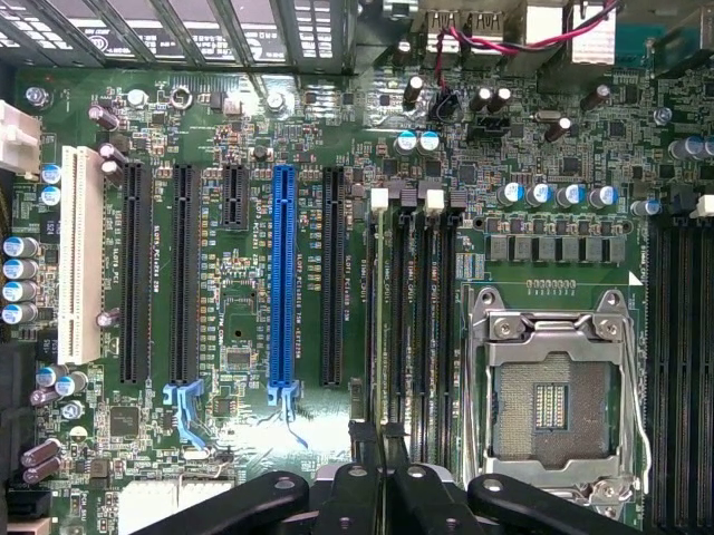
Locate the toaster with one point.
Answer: Not in view.
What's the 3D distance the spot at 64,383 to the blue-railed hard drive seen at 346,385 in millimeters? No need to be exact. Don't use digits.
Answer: Blue-railed hard drive not found.
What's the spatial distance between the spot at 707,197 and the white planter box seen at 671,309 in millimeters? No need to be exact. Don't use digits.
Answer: Can't see any white planter box.
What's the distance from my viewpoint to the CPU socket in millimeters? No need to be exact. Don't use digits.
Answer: One hundred ninety millimetres.
